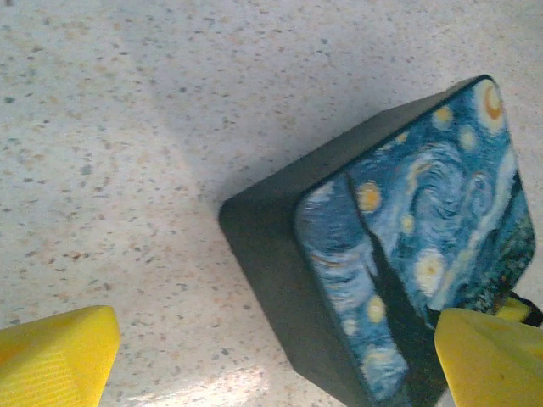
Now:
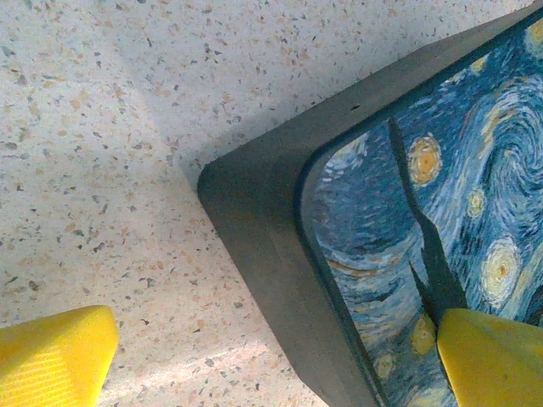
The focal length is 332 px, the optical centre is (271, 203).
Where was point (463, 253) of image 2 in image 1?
[400, 257]
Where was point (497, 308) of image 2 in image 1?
[430, 296]
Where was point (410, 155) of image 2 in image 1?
[359, 194]
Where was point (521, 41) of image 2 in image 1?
[429, 121]
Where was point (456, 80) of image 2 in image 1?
[387, 148]
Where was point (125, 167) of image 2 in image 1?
[170, 203]
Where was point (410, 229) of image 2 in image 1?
[363, 239]
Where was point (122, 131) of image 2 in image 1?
[168, 178]
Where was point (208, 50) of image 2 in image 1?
[226, 121]
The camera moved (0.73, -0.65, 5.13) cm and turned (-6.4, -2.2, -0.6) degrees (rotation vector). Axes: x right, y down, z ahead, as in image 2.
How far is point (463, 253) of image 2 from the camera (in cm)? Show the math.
Match in image 1: (400, 257)
Lens distortion: small
Corrected for the turn = (400, 257) rotated by (6.4, 2.2, 0.6) degrees = (413, 221)
Parallax in x = 413 - 463 = -50 px
Pixels from centre = 413 - 271 = 142 px
Depth = (focal length * move right - pixels from centre * move ahead) / parallax = (332 * 0.73 - 142 * 5.13) / (-50) = (242.36 - 728.46) / (-50) = -486.1 / (-50) = 9.7 cm
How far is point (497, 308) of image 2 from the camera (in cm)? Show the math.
Match in image 1: (430, 296)
Lens distortion: small
Corrected for the turn = (430, 296) rotated by (6.4, 2.2, 0.6) degrees = (441, 260)
Parallax in x = 441 - 497 = -56 px
Pixels from centre = 441 - 271 = 170 px
Depth = (focal length * move right - pixels from centre * move ahead) / parallax = (332 * 0.73 - 170 * 5.13) / (-56) = (242.36 - 872.1) / (-56) = -629.74 / (-56) = 11.2 cm
